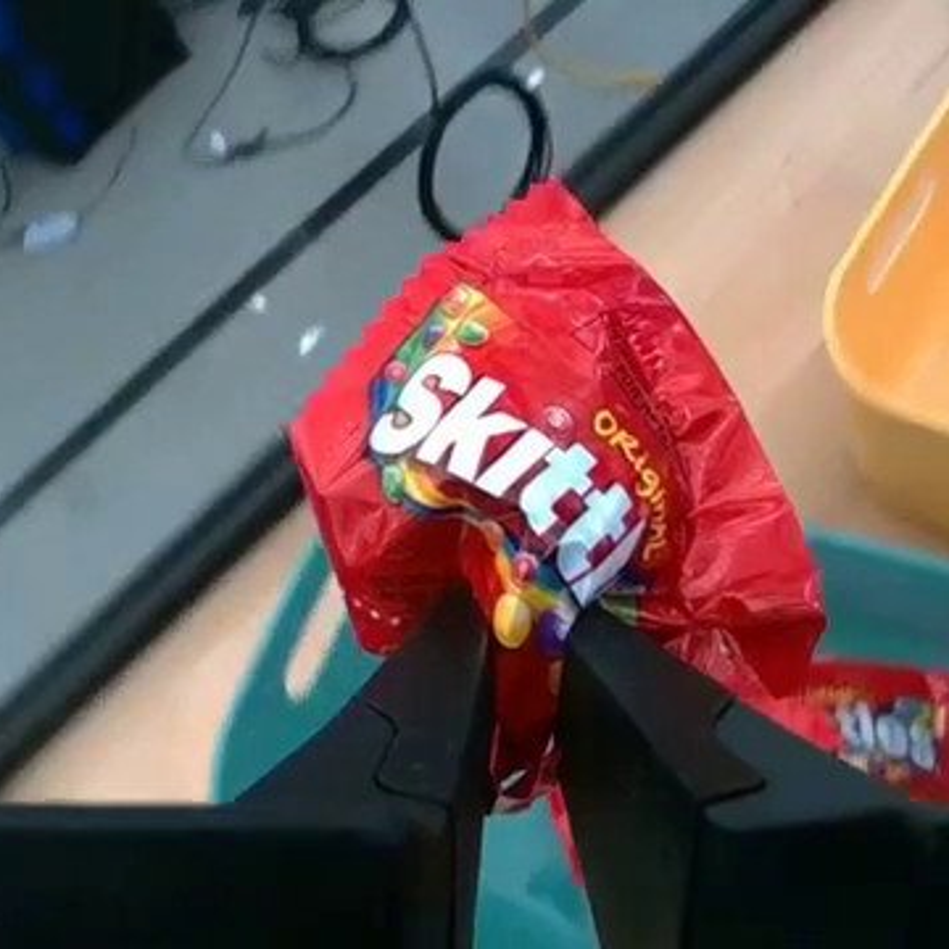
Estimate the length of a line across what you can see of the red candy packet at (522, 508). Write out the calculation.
True size: about 5.5 cm
Edges: (346, 597), (737, 401)
Apparent size = sqrt((737 - 346)^2 + (597 - 401)^2) = 437 px
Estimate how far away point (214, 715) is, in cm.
31.9
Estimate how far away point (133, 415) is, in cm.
166.6
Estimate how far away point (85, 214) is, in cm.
204.0
